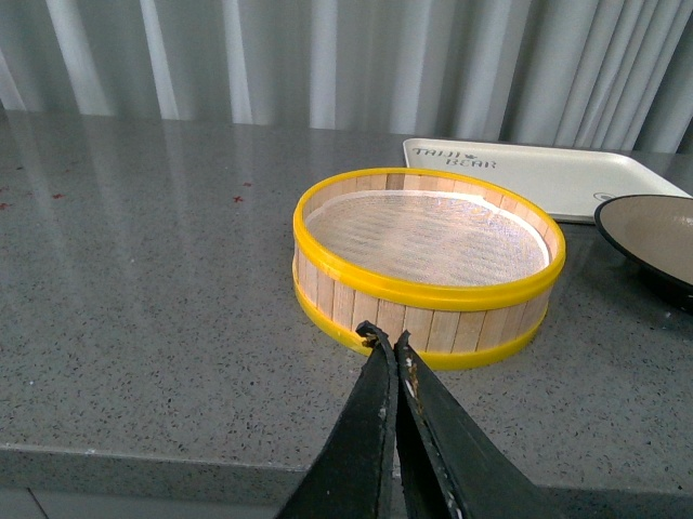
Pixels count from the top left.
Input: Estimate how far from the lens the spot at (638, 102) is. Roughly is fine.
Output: Approximately 29 in.
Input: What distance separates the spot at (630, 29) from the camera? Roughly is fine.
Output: Approximately 26 in.
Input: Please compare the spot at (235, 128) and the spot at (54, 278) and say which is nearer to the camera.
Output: The spot at (54, 278).
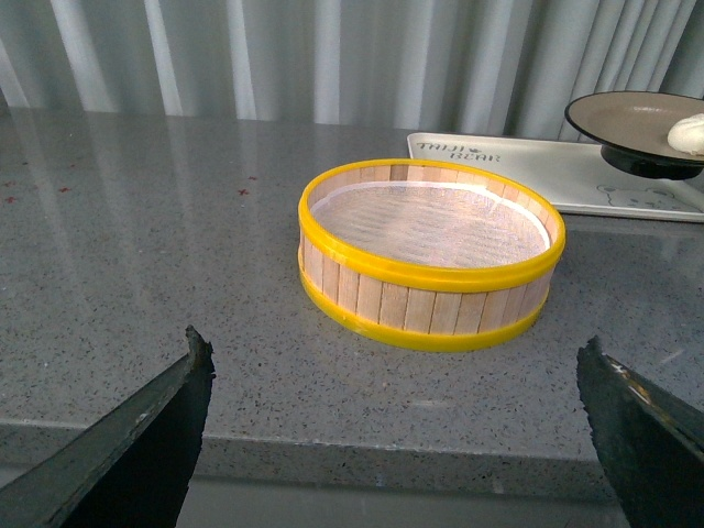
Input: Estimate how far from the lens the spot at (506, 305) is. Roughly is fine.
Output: Approximately 12 in.
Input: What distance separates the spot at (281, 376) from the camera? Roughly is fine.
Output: Approximately 11 in.
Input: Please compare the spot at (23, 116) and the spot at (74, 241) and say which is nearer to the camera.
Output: The spot at (74, 241).
